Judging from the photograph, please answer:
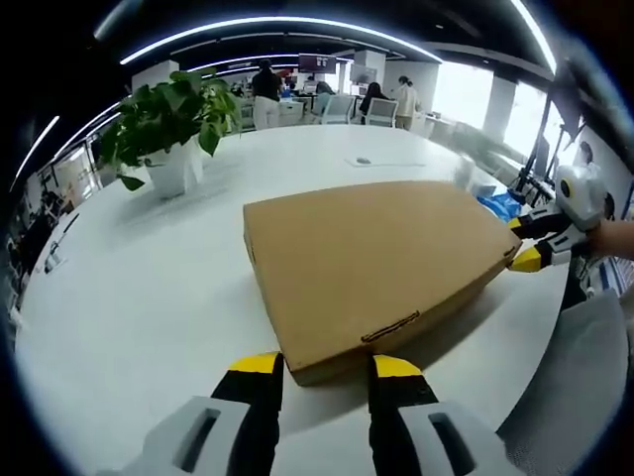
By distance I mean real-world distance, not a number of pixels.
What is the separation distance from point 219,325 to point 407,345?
197mm

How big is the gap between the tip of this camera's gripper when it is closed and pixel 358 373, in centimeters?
7.7

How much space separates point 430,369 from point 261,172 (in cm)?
50.2

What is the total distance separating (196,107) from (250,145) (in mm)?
373

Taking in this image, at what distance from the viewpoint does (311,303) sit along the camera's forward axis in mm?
114

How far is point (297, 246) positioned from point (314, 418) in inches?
5.68

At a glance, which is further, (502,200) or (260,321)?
(502,200)

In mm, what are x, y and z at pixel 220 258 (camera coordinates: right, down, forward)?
(-145, 0, 259)

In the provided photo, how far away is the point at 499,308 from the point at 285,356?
29.7 centimetres

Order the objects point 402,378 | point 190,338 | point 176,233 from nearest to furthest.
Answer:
point 402,378, point 190,338, point 176,233

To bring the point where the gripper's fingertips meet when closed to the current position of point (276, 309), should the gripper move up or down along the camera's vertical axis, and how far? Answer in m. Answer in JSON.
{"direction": "up", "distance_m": 0.022}

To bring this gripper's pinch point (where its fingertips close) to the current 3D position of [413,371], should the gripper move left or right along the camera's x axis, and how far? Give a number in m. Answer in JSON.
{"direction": "right", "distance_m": 0.044}

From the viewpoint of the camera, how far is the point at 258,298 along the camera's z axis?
8.69 inches

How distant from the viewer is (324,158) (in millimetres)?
531

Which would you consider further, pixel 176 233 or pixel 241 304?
pixel 176 233

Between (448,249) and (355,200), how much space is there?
9.5 cm

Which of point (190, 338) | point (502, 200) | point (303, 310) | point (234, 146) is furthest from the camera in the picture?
point (234, 146)

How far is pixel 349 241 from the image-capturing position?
5.93 inches

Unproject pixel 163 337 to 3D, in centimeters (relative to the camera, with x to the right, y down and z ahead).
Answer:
(-18.5, 8.9, 17.1)

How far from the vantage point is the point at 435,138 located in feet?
11.695

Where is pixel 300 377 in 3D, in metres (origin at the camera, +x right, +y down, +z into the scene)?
(-0.015, 0.066, 0.102)

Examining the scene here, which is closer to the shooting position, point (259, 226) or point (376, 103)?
point (259, 226)

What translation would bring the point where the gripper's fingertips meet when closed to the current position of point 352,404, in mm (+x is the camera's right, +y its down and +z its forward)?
(25, 76, 25)

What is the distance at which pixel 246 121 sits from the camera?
7.303 ft

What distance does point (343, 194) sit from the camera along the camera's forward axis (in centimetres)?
19.8

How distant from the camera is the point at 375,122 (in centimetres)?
259.9

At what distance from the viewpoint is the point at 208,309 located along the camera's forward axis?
0.204 m
